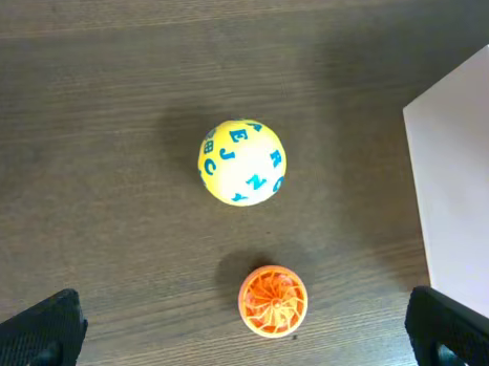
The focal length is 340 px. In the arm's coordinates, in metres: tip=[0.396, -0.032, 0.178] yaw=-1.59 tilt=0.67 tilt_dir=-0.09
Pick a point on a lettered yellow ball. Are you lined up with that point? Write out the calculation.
Lettered yellow ball: at (241, 154)
Where the gripper would land if lowered straight down: (232, 276)
Offset right in the picture: about 0.002 m
Offset up in the picture: about 0.083 m
Picture right, in the arm's axes = (cos(yaw), sin(yaw)) = (cos(-1.59), sin(-1.59)) = (-0.019, -1.000)
Picture up, in the arm's axes = (-sin(yaw), cos(yaw)) = (1.000, -0.019)
Move = offset right * picture right + offset up * picture up = 0.002 * (-0.019, -1.000) + 0.083 * (1.000, -0.019) = (0.083, -0.004) m
Target = tip + move = (0.396, -0.032) + (0.083, -0.004) = (0.479, -0.036) m
Distance to move = sqrt(0.083^2 + (-0.004)^2) = 0.083 m
Lined up (within 0.02 m)? 0.083 >= 0.02, so no
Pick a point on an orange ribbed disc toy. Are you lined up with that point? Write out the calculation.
Orange ribbed disc toy: at (272, 295)
Where the gripper would land if lowered straight down: (232, 276)
Offset right in the picture: about 0.028 m
Offset up in the picture: about -0.011 m
Picture right, in the arm's axes = (cos(yaw), sin(yaw)) = (cos(-1.59), sin(-1.59)) = (-0.019, -1.000)
Picture up, in the arm's axes = (-sin(yaw), cos(yaw)) = (1.000, -0.019)
Move = offset right * picture right + offset up * picture up = 0.028 * (-0.019, -1.000) + (-0.011) * (1.000, -0.019) = (-0.012, -0.028) m
Target = tip + move = (0.396, -0.032) + (-0.012, -0.028) = (0.384, -0.060) m
Distance to move = sqrt((-0.012)^2 + (-0.028)^2) = 0.030 m
Lined up (within 0.02 m)? 0.030 >= 0.02, so no
